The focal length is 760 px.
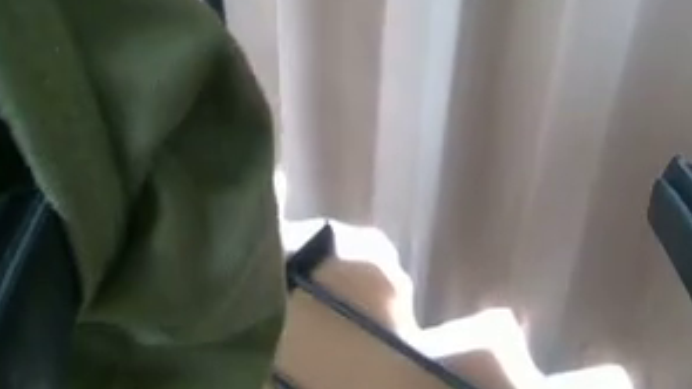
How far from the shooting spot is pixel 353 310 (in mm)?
1128

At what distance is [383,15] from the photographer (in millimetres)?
768

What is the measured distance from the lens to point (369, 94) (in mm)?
837

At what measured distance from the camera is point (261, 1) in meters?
0.962

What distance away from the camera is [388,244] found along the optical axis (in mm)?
1063

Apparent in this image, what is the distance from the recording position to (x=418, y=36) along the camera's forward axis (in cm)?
81.4

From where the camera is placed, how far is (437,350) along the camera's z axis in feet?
3.548
